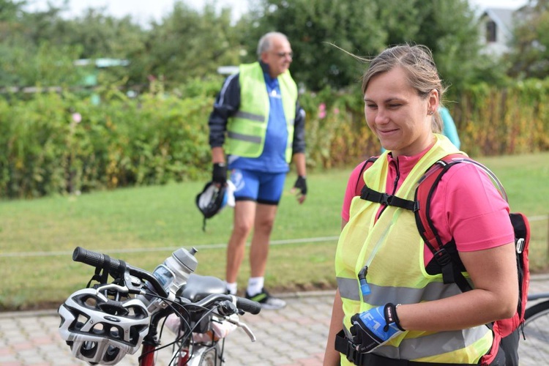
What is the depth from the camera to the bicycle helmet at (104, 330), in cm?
231.2
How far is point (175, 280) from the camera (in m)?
2.74
